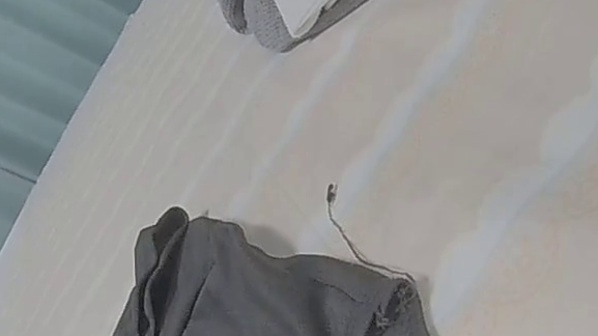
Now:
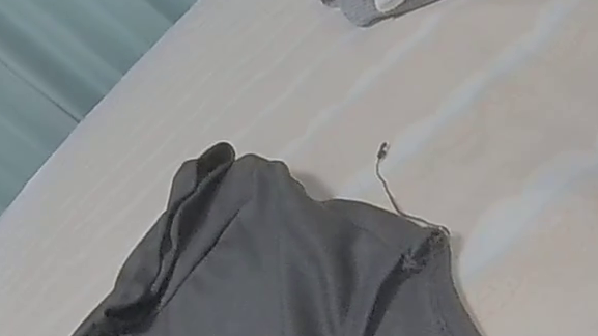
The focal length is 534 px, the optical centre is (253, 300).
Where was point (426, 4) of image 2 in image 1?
[339, 20]
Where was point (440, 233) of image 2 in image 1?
[406, 282]
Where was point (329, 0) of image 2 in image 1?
[242, 29]
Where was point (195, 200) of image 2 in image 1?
[160, 273]
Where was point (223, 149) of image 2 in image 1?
[175, 214]
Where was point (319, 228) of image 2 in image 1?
[286, 292]
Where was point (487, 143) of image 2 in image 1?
[432, 171]
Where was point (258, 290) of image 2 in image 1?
out of view
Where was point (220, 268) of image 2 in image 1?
out of view
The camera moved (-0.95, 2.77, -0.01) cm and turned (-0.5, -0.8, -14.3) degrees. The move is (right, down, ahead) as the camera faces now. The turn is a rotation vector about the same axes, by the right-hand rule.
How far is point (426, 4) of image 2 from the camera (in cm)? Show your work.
Same point in image 1: (339, 20)
Lens distortion: too large to triangulate
Depth ~ 28.1 cm
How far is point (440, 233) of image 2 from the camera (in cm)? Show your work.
Same point in image 1: (406, 282)
Lens distortion: too large to triangulate
Depth ~ 17.2 cm
